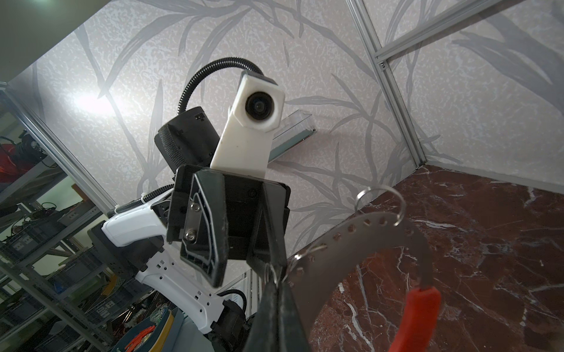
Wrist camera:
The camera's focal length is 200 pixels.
What depth does the camera see the point at <194, 19> at (mm)? Answer: 604
Calculate the distance from the point at <421, 153> to the point at <449, 103>. (Unit: mm) Answer: 228
I'd like the distance from the camera to the point at <316, 18>. (Unit: mm) Answer: 636
Estimate the real-world distance between the point at <194, 19> and the point at <320, 140>. (Unit: mm) Answer: 535
